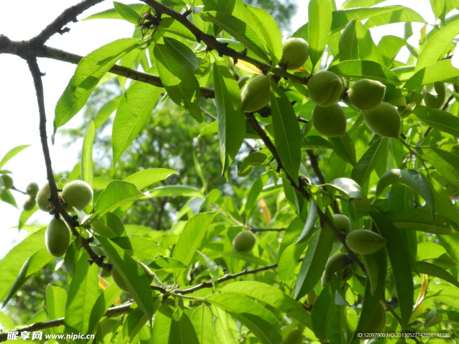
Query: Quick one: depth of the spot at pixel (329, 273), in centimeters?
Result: 59.7 centimeters
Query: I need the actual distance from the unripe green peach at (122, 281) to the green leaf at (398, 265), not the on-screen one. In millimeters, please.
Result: 261 millimeters
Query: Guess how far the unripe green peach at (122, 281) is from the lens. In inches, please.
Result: 22.8 inches
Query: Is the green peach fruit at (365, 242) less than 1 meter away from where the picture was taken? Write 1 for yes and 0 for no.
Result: 1
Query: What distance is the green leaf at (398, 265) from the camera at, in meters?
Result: 0.563 meters
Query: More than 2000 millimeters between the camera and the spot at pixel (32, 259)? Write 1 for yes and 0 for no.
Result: 0
